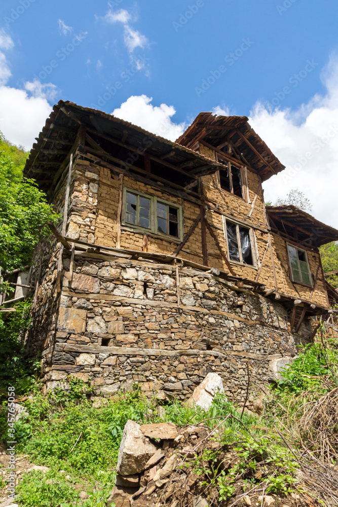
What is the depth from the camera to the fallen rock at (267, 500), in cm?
348.6
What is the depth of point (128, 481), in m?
4.402
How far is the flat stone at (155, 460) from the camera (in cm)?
444.1
